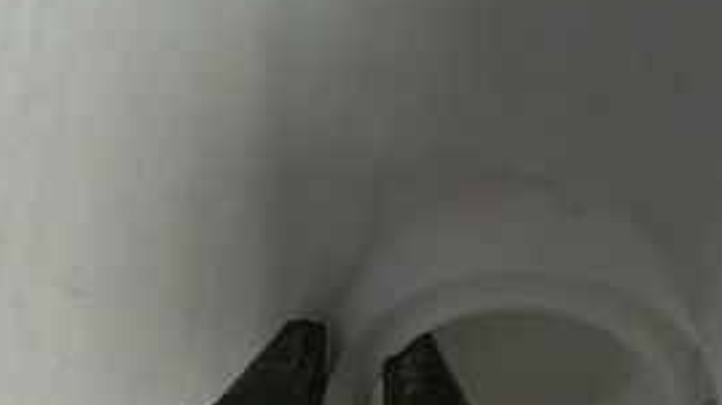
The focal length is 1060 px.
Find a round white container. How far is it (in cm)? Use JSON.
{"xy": [551, 304], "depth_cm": 13.7}
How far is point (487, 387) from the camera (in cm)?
15.0
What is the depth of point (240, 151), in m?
0.136
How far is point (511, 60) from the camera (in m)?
0.133
